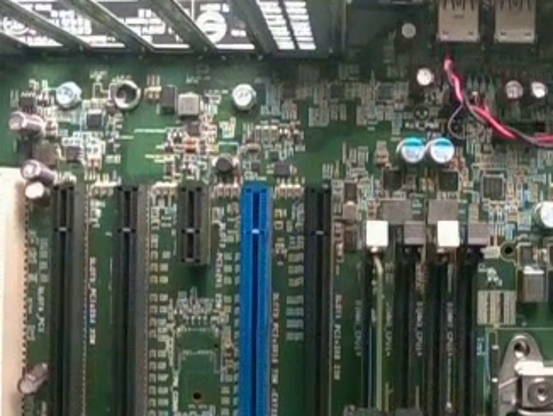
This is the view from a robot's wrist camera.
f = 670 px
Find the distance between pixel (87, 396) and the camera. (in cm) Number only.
23.3
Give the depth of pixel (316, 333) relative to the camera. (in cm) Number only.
22.1
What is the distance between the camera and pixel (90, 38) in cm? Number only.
21.9
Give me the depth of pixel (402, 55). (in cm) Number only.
21.9
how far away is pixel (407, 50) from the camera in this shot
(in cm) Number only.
21.9
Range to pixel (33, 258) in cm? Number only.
23.3
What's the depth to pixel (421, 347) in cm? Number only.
22.1
